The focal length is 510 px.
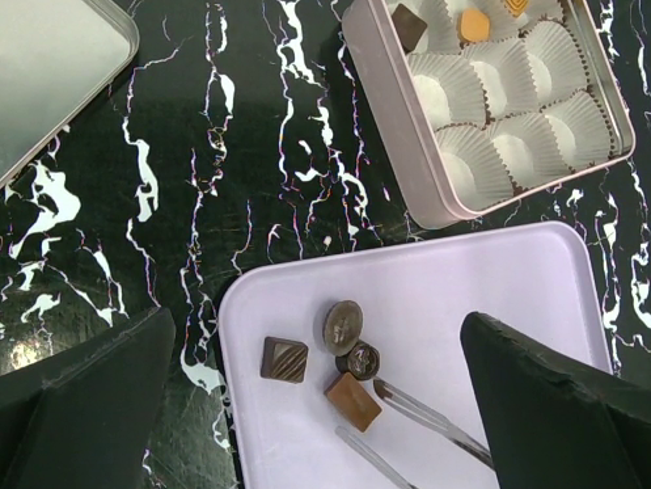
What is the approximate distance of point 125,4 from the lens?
1.094ft

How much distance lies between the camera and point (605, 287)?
44.1 centimetres

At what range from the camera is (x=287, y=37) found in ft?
1.215

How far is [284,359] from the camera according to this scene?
32.3 cm

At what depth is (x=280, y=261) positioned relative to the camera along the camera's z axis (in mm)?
344

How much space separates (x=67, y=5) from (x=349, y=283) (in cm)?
25.3

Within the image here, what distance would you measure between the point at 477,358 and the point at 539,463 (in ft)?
0.134

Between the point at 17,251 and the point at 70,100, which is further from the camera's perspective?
the point at 70,100

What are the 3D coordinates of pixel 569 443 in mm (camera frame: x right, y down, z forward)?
(42, 34, 87)

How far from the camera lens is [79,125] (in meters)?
0.313

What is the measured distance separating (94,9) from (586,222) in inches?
16.26

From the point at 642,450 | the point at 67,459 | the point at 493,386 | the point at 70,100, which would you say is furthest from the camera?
the point at 70,100

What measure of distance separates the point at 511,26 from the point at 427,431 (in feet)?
1.037

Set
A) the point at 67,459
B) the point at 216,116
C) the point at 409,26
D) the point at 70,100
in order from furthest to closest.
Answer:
the point at 409,26 > the point at 216,116 > the point at 70,100 > the point at 67,459

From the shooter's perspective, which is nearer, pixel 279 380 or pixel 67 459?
pixel 67 459

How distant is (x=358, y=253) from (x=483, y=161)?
0.404ft

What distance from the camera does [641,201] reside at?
1.546ft

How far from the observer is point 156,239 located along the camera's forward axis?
319 mm

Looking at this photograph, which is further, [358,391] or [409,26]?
[409,26]

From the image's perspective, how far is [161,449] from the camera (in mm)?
302

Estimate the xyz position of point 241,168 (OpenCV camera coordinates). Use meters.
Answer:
(-0.056, -0.051, 0.344)

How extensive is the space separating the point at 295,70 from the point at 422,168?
0.378 feet

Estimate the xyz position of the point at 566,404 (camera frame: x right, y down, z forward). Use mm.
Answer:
(42, 28, 88)
